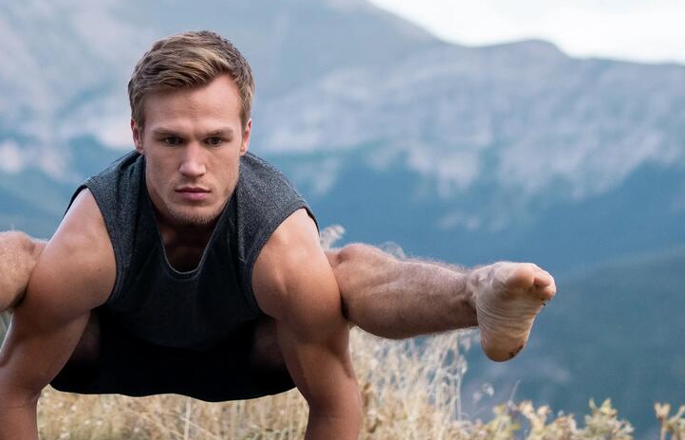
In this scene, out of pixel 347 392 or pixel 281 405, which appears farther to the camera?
pixel 281 405

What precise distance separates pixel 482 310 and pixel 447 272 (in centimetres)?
29

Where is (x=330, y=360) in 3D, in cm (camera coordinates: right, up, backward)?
(-3, -39, -412)

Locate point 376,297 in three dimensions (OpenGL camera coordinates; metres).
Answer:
(0.08, -0.20, -3.86)

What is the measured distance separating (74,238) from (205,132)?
1.46 feet

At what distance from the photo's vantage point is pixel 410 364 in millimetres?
7045

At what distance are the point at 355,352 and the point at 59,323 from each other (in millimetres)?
3201

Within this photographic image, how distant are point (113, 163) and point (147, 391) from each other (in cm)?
68

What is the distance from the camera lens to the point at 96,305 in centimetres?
396

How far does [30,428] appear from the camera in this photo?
4.10 metres

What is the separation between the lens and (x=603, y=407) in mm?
7745

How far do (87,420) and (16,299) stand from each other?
2706mm

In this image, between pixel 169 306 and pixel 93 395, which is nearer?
pixel 169 306

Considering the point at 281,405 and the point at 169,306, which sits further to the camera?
the point at 281,405

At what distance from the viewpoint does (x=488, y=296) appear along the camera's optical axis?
3.37 metres

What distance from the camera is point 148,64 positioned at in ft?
12.6

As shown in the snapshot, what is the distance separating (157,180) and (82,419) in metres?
2.90

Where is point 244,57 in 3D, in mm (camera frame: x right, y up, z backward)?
(-272, 451, -4110)

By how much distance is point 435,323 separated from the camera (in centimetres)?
372

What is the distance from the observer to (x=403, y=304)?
3.77m

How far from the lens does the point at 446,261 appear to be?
386 cm
